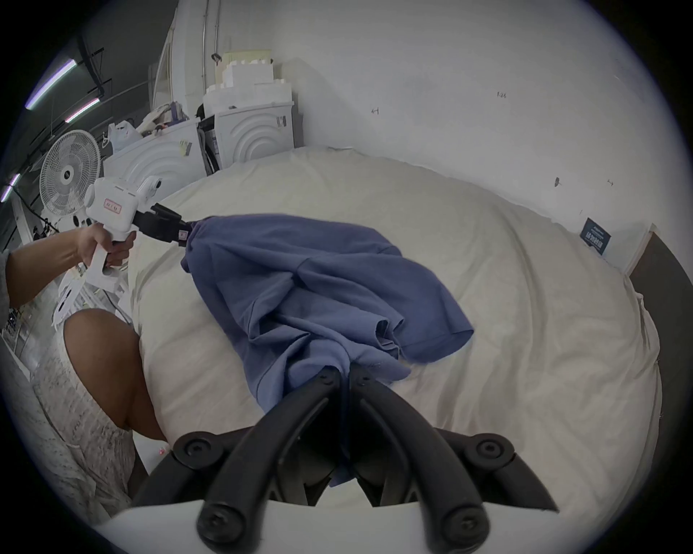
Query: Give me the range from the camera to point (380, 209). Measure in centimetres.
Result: Roughly 45.8 cm.
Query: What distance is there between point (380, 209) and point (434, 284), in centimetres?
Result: Around 27.9 cm.
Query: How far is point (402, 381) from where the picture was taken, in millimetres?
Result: I'd say 195 mm.
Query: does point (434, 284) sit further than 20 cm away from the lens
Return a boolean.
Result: true
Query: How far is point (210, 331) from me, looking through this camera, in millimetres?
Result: Somewhere near 234 mm.
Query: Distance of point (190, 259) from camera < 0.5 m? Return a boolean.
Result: true
